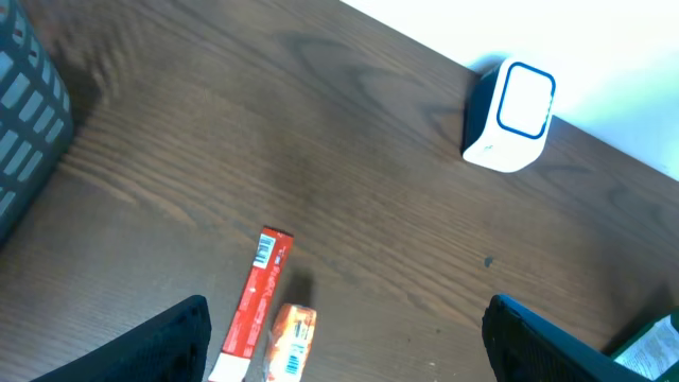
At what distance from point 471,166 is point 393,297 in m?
0.209

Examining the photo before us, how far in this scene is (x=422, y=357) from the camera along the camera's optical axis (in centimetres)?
38.0

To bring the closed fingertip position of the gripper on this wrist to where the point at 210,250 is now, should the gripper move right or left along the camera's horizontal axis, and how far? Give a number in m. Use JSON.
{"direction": "left", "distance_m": 0.130}

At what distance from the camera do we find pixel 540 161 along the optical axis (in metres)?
0.505

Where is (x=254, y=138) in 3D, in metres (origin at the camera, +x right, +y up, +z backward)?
(-0.099, 0.059, -0.385)

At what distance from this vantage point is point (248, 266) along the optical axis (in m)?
0.350

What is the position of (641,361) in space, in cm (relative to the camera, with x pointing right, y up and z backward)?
(38.3, -21.8, -43.8)

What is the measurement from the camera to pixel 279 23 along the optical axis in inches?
17.03

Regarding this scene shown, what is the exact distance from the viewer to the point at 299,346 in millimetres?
297

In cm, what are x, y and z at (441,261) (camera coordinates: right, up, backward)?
(12.0, -8.5, -41.6)

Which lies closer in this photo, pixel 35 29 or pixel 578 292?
pixel 35 29

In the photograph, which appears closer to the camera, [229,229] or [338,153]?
[229,229]

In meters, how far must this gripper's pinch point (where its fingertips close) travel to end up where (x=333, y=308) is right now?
0.284

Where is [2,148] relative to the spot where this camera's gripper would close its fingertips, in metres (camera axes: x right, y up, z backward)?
(-0.236, 0.064, -0.143)

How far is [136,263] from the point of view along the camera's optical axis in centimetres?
32.1

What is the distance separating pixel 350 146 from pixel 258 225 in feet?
0.472

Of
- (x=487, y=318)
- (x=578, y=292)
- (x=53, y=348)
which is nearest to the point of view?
(x=487, y=318)

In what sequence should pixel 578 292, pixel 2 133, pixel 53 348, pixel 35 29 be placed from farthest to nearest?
pixel 578 292
pixel 35 29
pixel 53 348
pixel 2 133

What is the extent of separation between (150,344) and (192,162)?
1.030ft

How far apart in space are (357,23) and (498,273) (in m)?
0.378

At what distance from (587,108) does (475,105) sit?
0.642ft

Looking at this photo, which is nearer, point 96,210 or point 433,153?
point 96,210

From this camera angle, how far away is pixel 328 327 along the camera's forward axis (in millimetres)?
358

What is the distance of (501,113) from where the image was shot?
411 millimetres

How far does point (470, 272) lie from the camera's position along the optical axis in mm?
424

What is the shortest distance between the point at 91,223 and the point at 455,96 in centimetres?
46.0

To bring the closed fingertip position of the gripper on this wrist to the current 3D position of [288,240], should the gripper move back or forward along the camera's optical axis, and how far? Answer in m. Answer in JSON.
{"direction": "forward", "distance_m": 0.267}
